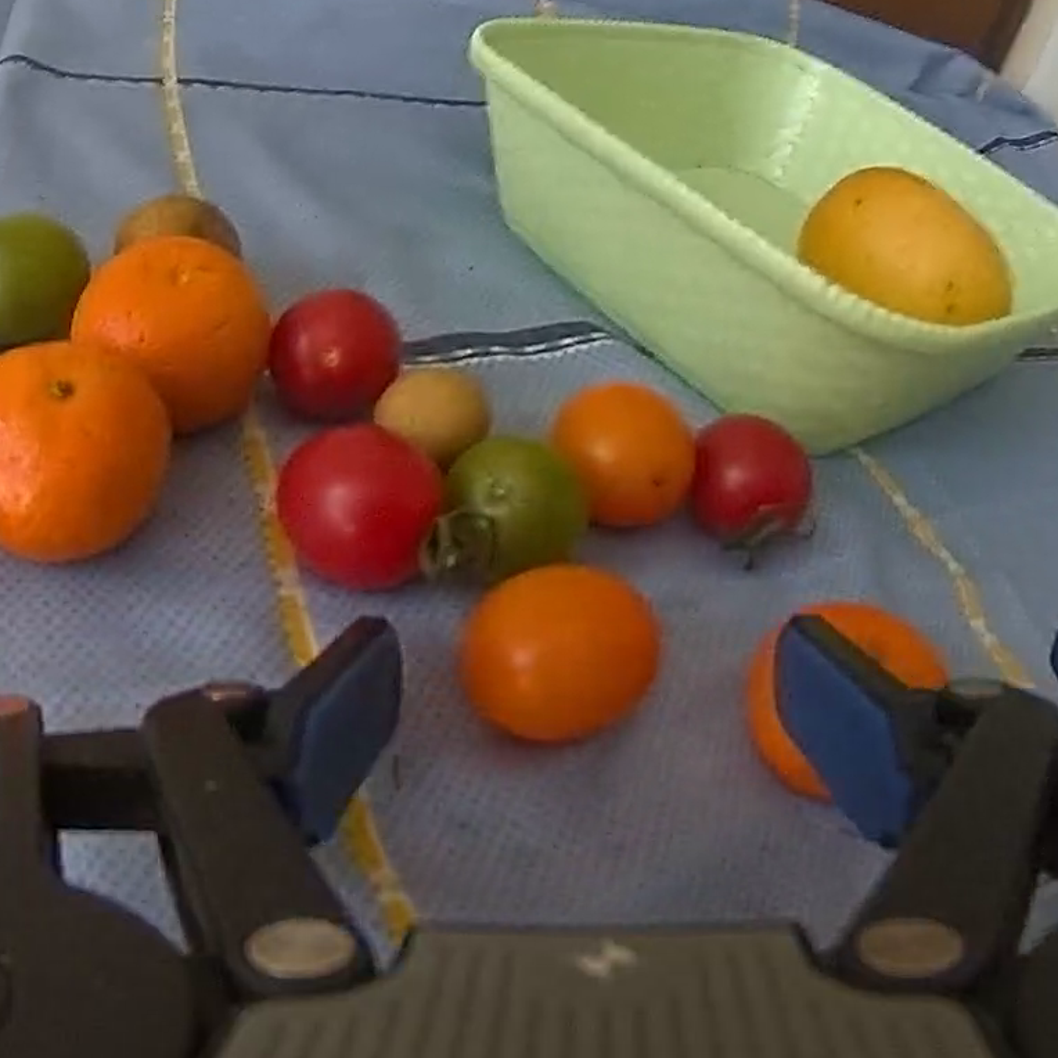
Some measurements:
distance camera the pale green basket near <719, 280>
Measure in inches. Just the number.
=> 9.2
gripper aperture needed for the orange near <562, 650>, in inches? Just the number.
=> 1.3
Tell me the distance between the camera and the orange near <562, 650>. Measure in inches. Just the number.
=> 6.2
